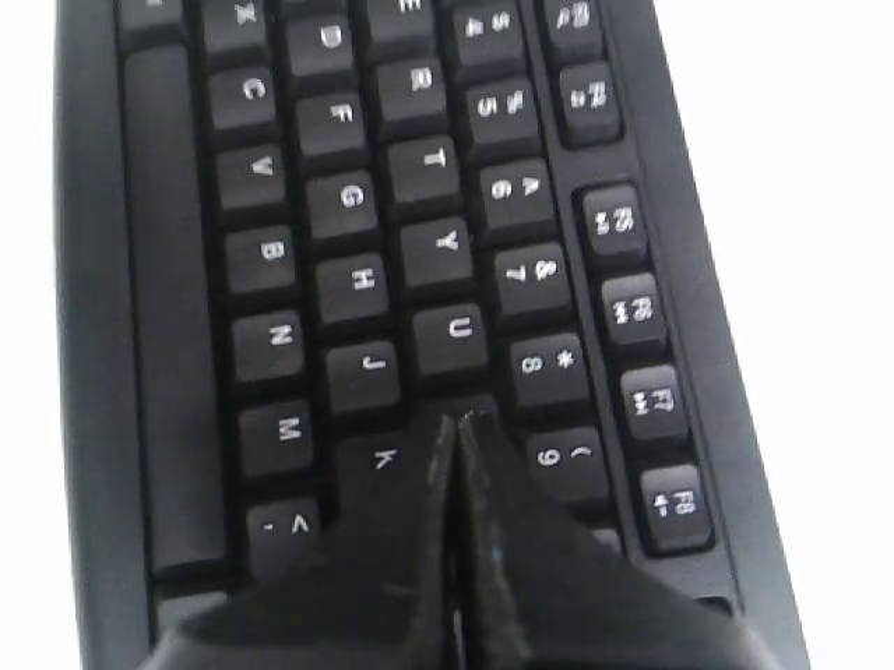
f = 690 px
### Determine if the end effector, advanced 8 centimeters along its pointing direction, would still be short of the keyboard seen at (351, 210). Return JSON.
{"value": false}

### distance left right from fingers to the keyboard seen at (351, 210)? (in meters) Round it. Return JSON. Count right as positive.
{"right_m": -0.02}

